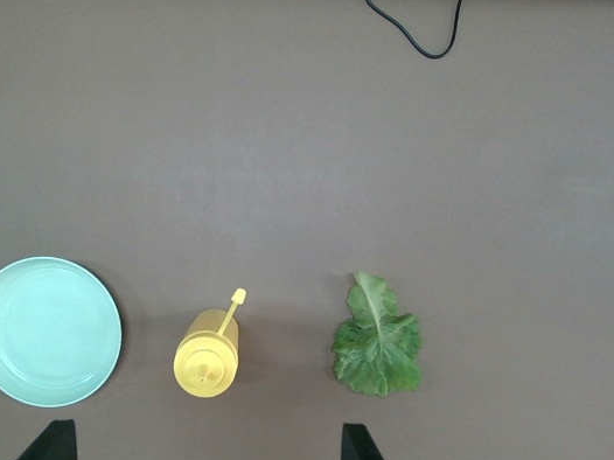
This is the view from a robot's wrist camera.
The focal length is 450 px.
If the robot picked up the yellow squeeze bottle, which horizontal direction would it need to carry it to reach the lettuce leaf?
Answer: right
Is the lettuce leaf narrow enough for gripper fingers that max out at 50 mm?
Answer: nope
